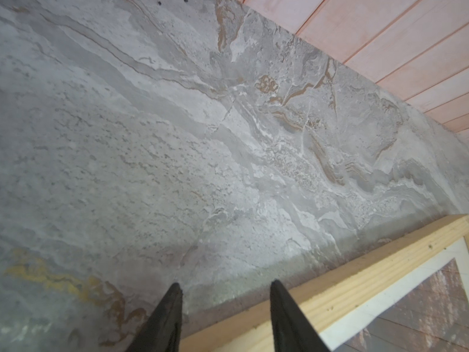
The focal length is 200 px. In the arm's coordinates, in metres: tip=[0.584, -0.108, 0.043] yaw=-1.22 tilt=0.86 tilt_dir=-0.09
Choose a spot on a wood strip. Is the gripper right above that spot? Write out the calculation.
Wood strip: at (457, 55)
Spot straight below the gripper: (203, 285)
Gap right in the image ≈ 0.280 m
Gap up in the image ≈ 0.216 m
Image right, in the arm's axes = (cos(yaw), sin(yaw)) = (cos(-1.22), sin(-1.22)) = (0.344, -0.939)
Image up, in the arm's axes = (-sin(yaw), cos(yaw)) = (0.939, 0.344)
Move = gap right * image right + gap up * image up = 0.280 * (0.344, -0.939) + 0.216 * (0.939, 0.344) = (0.299, -0.189) m
New position = tip + move = (0.584, -0.108) + (0.299, -0.189) = (0.883, -0.297) m
Distance to move = sqrt(0.299^2 + (-0.189)^2) = 0.354 m
Lined up (within 0.02 m)? 0.354 >= 0.02, so no
